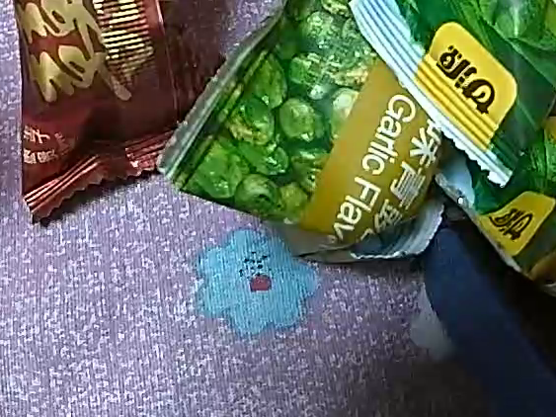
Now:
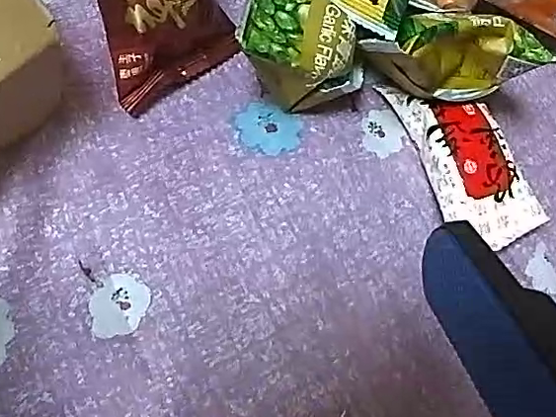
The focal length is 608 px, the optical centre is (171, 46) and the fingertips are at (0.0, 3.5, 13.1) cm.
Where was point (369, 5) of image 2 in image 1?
[472, 110]
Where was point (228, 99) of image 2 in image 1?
[201, 219]
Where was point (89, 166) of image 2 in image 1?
out of view
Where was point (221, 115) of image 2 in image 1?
[181, 246]
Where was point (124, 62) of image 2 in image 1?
[28, 140]
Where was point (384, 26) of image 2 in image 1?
[493, 156]
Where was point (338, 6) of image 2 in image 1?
[414, 98]
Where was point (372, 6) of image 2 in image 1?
[477, 114]
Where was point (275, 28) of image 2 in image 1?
[271, 137]
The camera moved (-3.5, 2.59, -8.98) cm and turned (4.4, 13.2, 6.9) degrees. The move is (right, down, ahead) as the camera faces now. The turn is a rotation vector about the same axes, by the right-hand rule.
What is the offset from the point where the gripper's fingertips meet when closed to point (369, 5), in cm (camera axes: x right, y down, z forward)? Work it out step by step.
Same point in image 1: (472, 110)
Lens distortion: noticeable, but triangulation still works here
Corrected for the turn = (472, 110) rotated by (-4.4, -13.2, -6.9) degrees = (323, 124)
Disparity in y = 124 - 5 = 119 px
Pixels from centre = 124 - 46 = 78 px
Depth = (focal length * move down - pixels from centre * move ahead) / disparity = (608 * 2.59 - 78 * (-8.98)) / 119 = (1574.72 - (-700.44)) / 119 = 2275.16 / 119 = 19.1 cm
Right of the camera ≈ 6.5 cm
Down from the camera ≈ -1.3 cm
Offset = (right, down, depth) - fingertips = (6.5, -1.3, 19.1) - (0.0, 3.5, 13.1) = (6.5, -4.8, 6.0) cm
Between the fingers? no
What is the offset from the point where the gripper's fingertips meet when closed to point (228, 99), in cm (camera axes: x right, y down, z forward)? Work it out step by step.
Same point in image 1: (201, 219)
Lens distortion: small
Corrected for the turn = (201, 219) rotated by (-4.4, -13.2, -6.9) degrees = (83, 277)
Disparity in y = 277 - 99 = 178 px
Pixels from centre = 277 - 46 = 231 px
Depth = (focal length * move down - pixels from centre * move ahead) / disparity = (608 * 2.59 - 231 * (-8.98)) / 178 = (1574.72 - (-2074.38)) / 178 = 3649.1 / 178 = 20.5 cm
Right of the camera = (x - centre x) * depth / focal length = (228 - 171) * 20.5 / 608 = 1.9 cm
Down from the camera = (y - centre y) * depth / focal length = (99 - 46) * 20.5 / 608 = 1.8 cm
Offset = (right, down, depth) - fingertips = (1.9, 1.8, 20.5) - (0.0, 3.5, 13.1) = (1.9, -1.7, 7.4) cm
Between the fingers? no
